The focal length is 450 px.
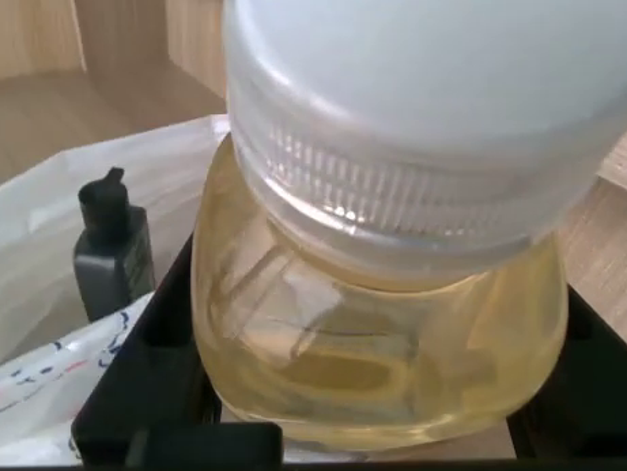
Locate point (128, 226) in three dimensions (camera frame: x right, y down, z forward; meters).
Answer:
(-0.138, -0.007, 0.331)

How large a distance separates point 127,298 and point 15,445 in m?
0.115

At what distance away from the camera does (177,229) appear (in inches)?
16.11

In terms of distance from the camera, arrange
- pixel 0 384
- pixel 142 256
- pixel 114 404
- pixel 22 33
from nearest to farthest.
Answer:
pixel 114 404
pixel 0 384
pixel 142 256
pixel 22 33

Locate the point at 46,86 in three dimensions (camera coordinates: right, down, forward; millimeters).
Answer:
(-397, -222, 653)

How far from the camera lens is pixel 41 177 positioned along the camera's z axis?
0.354 meters

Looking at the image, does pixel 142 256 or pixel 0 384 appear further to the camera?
pixel 142 256

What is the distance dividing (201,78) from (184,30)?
0.257 ft

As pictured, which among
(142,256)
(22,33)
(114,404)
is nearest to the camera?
(114,404)

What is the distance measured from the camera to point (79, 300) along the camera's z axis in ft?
1.216

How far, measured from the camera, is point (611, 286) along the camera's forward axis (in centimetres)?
35.6

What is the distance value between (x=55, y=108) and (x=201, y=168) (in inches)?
13.34

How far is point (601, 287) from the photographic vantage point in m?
0.363

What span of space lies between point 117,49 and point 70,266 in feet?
1.573

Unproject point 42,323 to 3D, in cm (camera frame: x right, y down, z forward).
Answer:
(-20.7, 6.7, 33.7)

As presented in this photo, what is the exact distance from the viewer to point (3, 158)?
50.8cm

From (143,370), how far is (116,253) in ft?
0.871

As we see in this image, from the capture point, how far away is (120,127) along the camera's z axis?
605mm

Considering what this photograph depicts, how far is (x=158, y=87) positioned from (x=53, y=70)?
154 millimetres

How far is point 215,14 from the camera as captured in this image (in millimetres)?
631

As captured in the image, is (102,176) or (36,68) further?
(36,68)

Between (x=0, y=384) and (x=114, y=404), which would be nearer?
(x=114, y=404)

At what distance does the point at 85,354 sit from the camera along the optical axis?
0.895 feet
